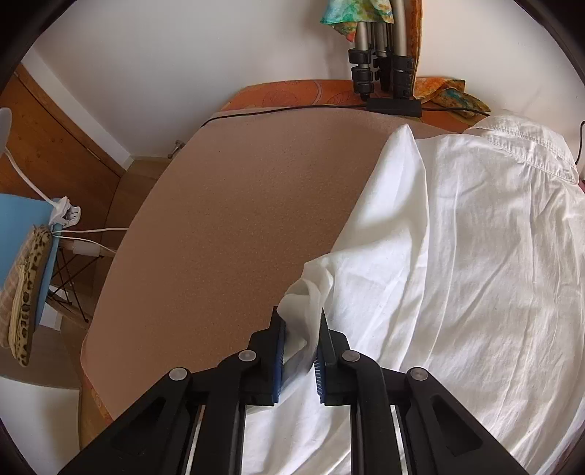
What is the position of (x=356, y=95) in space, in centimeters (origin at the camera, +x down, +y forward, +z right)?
(-21.7, 24.7, 8.5)

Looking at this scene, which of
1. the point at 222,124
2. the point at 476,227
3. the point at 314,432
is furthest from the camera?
the point at 222,124

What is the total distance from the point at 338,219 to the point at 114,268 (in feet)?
1.053

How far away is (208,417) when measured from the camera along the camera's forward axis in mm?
49

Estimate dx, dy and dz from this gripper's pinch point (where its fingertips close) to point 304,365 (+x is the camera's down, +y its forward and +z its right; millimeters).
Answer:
(16, -33, 3)

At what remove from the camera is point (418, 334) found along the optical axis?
0.127m

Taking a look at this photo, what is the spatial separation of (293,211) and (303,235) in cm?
2.7

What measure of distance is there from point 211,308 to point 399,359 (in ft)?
0.506

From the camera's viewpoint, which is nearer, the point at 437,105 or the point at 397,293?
the point at 397,293

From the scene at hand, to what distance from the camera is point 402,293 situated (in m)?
0.139

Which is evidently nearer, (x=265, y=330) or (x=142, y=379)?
(x=265, y=330)

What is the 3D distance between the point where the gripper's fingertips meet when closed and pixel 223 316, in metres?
0.080

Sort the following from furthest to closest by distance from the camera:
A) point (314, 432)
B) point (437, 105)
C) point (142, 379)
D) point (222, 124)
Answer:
1. point (222, 124)
2. point (437, 105)
3. point (142, 379)
4. point (314, 432)

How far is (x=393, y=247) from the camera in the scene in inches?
5.47

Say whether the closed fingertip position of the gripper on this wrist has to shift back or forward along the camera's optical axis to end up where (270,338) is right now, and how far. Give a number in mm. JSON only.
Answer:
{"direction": "back", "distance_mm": 36}

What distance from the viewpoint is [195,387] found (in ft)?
0.206

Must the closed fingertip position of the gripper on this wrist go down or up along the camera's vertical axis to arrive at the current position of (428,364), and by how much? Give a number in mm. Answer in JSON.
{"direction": "down", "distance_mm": 37}

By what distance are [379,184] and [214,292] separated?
163mm

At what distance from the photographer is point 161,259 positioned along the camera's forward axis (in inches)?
8.95

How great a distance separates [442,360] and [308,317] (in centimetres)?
10.1

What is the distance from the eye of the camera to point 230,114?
1.013ft

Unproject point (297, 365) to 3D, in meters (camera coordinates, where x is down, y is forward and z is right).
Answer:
(0.054, 0.099, 0.001)

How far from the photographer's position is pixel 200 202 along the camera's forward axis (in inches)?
9.45

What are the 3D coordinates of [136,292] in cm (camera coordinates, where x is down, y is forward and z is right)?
(4.8, 22.3, -19.2)

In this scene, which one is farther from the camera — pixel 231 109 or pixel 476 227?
pixel 231 109

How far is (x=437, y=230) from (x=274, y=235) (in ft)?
0.443

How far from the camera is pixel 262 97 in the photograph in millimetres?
313
